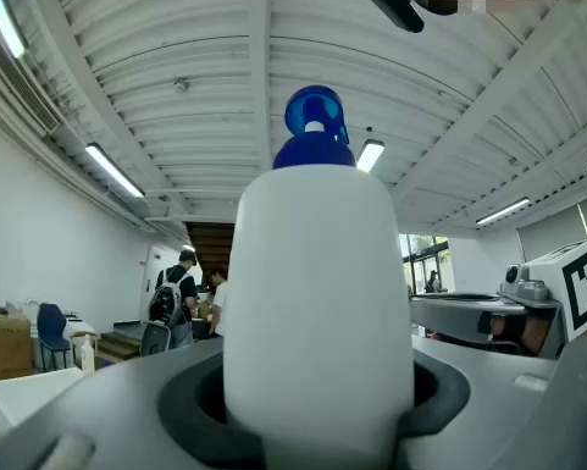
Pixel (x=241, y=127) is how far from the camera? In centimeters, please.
180.5
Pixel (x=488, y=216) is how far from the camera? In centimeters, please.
235.6
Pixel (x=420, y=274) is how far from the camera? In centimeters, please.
565.5
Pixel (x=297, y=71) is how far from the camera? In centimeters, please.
119.7
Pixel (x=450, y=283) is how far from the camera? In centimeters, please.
474.1
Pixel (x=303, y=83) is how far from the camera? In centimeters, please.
129.8
